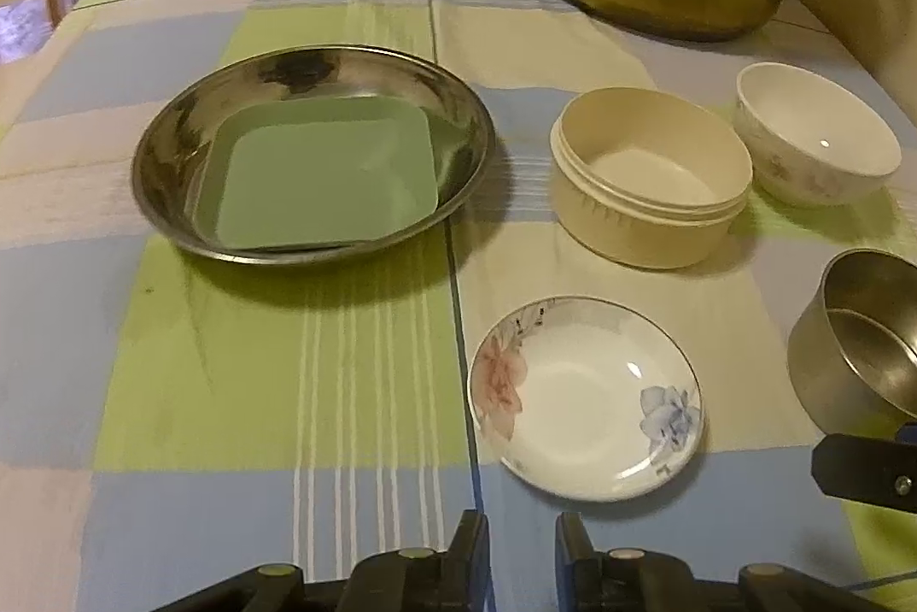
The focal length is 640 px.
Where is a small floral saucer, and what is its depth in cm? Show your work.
Position in the image: (586, 402)
Endpoints: (475, 417), (698, 382)
Size in pixels = √((698 − 475)² + (417 − 382)²) = 226 px
True size ≈ 10.4 cm
Depth = focal length × true size ÷ size in pixels = 640 × 10.4 ÷ 226 = 29.5 cm
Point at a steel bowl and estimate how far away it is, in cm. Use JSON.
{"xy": [893, 350], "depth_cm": 34.5}
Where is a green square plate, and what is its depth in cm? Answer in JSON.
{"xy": [321, 179], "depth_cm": 36.1}
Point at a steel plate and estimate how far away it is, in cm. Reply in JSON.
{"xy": [176, 171], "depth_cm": 32.7}
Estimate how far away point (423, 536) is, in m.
0.26
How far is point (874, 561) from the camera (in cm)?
26.9
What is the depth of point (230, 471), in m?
0.26
